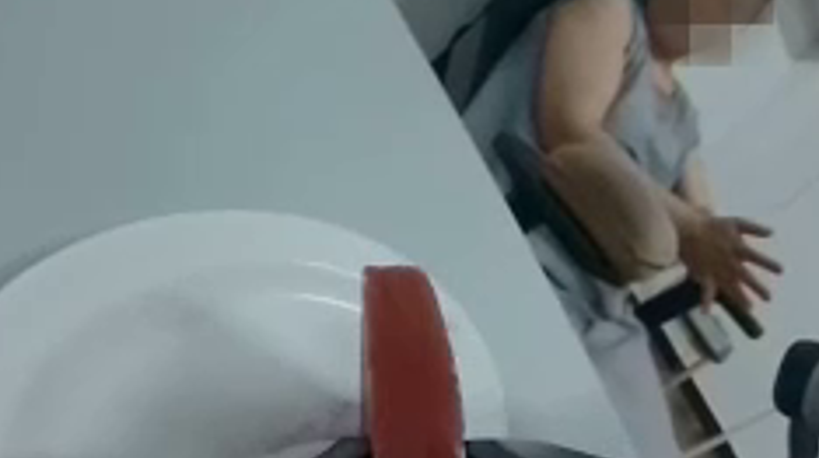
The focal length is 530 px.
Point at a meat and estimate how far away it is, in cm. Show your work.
Pixel: (411, 428)
Endpoints: (370, 447), (465, 442)
Size in the image = √((465 - 370)² + (447 - 442)²) = 95 px
Physical size ≈ 1.7 cm
Depth = focal length × physical size / size in the image = 530 × 1.7 / 95 = 9.5 cm
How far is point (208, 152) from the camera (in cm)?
18.9
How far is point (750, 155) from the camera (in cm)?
193.0
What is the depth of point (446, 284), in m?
0.235
